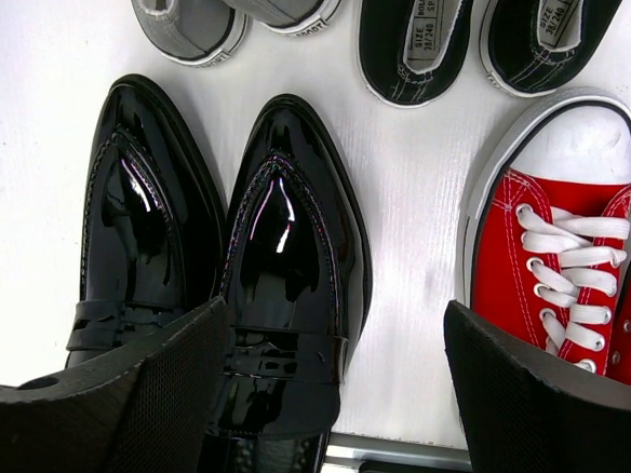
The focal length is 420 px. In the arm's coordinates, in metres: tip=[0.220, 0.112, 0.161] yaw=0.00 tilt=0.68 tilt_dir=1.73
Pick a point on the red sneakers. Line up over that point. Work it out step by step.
Red sneakers: pixel (556, 256)
Spot straight below the gripper: (361, 244)
Gap right in the image ≈ 0.112 m
Gap up in the image ≈ 0.000 m
Image right, in the arm's axes = (cos(yaw), sin(yaw)) = (cos(0.00), sin(0.00)) = (1.000, 0.000)
Image up, in the arm's axes = (-sin(yaw), cos(yaw)) = (0.000, 1.000)
Move = gap right × image right + gap up × image up = 0.112 × (1.000, 0.000) + 0.000 × (0.000, 1.000) = (0.112, 0.000) m
New position = tip + move = (0.220, 0.112) + (0.112, 0.000) = (0.332, 0.112) m
Distance to move = √(0.112² + 0.000²) = 0.112 m
Lined up already (within 0.02 m)? 0.112 ≥ 0.02, so no
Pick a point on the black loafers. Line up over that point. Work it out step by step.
Black loafers: pixel (210, 245)
Spot straight below the gripper: (361, 244)
Gap right in the image ≈ -0.100 m
Gap up in the image ≈ -0.003 m
Image right, in the arm's axes = (cos(yaw), sin(yaw)) = (cos(0.00), sin(0.00)) = (1.000, 0.000)
Image up, in the arm's axes = (-sin(yaw), cos(yaw)) = (0.000, 1.000)
Move = gap right × image right + gap up × image up = -0.100 × (1.000, 0.000) + (-0.003) × (0.000, 1.000) = (-0.100, -0.003) m
New position = tip + move = (0.220, 0.112) + (-0.100, -0.003) = (0.120, 0.109) m
Distance to move = √((-0.100)² + (-0.003)²) = 0.100 m
Lined up already (within 0.02 m)? 0.100 ≥ 0.02, so no
